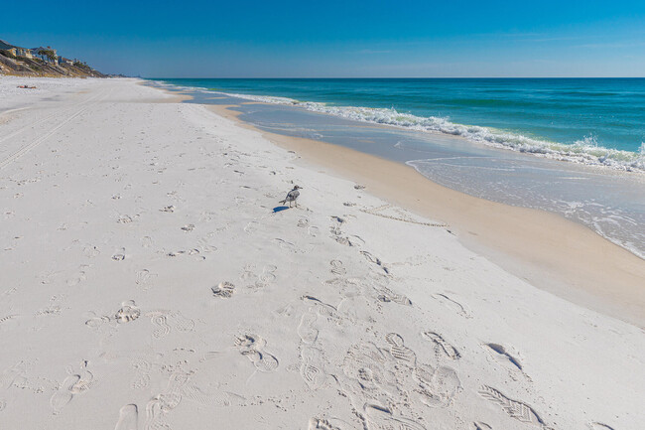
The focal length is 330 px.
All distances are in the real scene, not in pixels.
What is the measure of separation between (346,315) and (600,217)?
21.7ft

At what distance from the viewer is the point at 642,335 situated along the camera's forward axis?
3.60 metres

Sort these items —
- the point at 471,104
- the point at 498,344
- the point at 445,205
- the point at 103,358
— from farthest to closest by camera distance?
the point at 471,104 > the point at 445,205 > the point at 498,344 > the point at 103,358

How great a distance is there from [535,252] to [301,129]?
47.8 feet

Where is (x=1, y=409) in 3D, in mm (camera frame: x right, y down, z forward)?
(-2114, 1281, 2191)

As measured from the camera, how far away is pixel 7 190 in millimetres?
6223

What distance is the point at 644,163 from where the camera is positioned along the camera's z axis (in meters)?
11.1

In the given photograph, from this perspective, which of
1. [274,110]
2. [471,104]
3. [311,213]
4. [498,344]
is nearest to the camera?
[498,344]

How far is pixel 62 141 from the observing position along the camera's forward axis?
35.2ft

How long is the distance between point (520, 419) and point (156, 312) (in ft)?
10.4

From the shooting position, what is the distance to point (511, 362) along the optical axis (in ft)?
9.48

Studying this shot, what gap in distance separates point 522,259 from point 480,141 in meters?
12.7

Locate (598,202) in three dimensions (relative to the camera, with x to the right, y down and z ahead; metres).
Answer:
(6.46, -0.30, 7.78)

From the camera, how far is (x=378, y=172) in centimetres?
1005

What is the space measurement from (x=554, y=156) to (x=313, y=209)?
11.5m

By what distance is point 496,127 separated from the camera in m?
20.6

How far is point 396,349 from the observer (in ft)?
9.60

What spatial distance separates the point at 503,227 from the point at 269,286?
4.93 meters

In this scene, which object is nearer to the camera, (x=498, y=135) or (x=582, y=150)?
(x=582, y=150)

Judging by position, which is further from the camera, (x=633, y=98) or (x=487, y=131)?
(x=633, y=98)

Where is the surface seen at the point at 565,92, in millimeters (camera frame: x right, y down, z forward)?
(40171, -20209, 55094)

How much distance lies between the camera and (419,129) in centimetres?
1970

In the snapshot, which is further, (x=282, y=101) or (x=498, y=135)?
(x=282, y=101)
